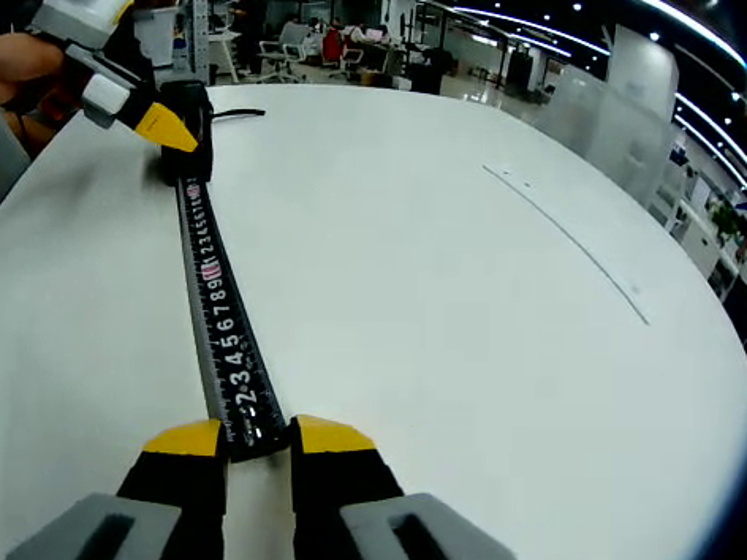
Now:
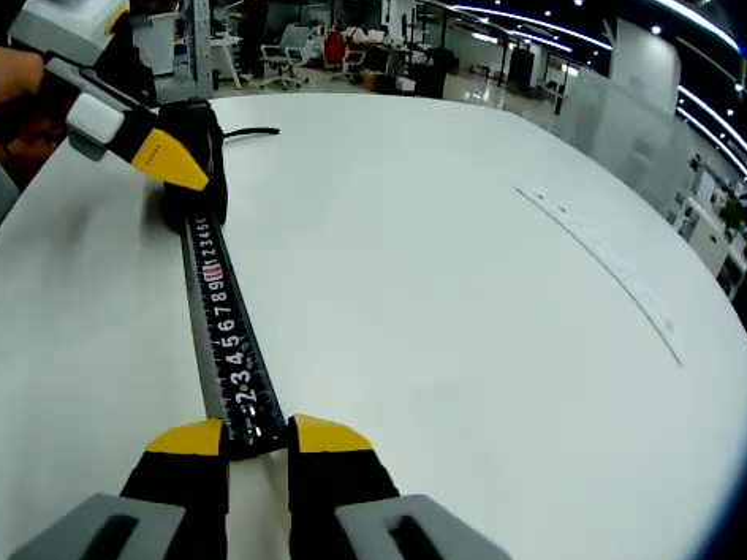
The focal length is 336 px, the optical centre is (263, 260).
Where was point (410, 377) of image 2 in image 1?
[360, 290]
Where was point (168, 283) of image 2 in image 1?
[162, 221]
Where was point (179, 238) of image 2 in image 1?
[173, 190]
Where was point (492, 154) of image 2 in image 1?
[467, 139]
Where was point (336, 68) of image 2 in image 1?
[333, 66]
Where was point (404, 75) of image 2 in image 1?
[401, 74]
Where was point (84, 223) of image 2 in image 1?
[92, 181]
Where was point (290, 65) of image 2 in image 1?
[287, 62]
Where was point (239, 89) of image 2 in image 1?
[237, 83]
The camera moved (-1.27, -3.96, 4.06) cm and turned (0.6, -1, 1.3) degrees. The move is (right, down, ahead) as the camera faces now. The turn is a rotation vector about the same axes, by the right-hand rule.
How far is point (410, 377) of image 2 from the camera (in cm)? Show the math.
Same point in image 1: (360, 290)
Lens distortion: too large to triangulate
Estimated depth ≈ 14.7 cm
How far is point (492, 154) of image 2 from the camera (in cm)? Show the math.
Same point in image 1: (467, 139)
Lens distortion: too large to triangulate
Estimated depth ≈ 40.2 cm
